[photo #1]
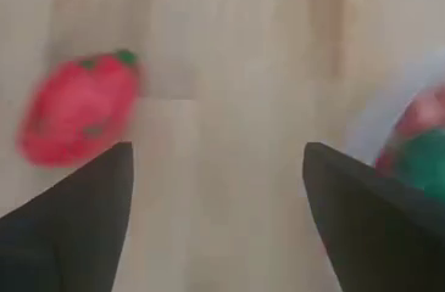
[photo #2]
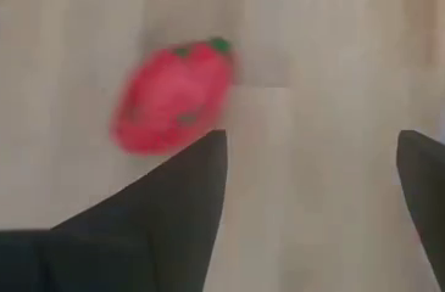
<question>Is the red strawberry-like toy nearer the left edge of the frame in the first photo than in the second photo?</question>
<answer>yes</answer>
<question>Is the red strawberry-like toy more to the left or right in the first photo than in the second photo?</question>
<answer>left</answer>
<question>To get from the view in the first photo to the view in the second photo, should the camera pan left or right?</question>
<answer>left</answer>
